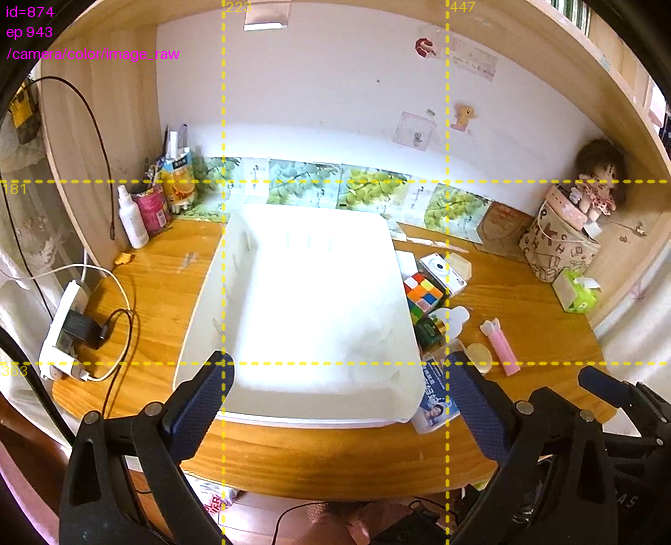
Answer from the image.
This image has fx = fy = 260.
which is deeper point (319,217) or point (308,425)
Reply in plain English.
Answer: Point (319,217), I'd say.
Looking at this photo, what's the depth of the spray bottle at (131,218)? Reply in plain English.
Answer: Close to 36.0 cm.
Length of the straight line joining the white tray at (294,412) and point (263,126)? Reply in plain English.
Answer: Close to 50.2 cm.
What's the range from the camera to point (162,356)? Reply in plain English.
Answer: Point (162,356) sits about 28.6 cm away.
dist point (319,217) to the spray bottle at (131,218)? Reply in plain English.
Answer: Close to 35.9 cm.
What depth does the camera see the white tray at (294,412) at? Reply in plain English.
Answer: Around 27.3 cm.
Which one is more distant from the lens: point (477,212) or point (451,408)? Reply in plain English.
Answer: Point (477,212) lies farther out.
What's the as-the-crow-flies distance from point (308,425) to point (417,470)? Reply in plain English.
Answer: I get 14.7 cm.
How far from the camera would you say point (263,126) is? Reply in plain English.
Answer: I'd estimate 43.7 cm.
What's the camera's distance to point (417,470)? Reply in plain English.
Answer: Approximately 23.8 cm.
